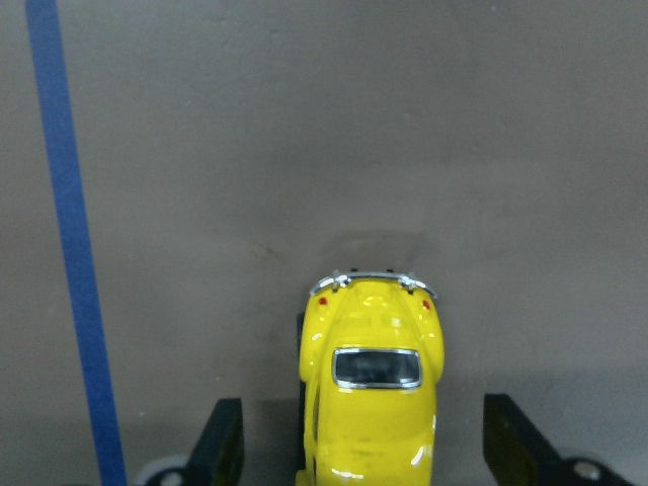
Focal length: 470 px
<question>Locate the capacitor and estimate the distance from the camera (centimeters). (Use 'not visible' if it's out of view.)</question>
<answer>not visible</answer>
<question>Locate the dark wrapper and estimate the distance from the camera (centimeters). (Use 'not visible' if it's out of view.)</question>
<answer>not visible</answer>
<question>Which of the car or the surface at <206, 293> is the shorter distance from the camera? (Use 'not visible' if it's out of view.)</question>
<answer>The car is closer.</answer>
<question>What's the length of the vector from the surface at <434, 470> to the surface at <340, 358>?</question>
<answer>It comes to 8.1 cm.</answer>
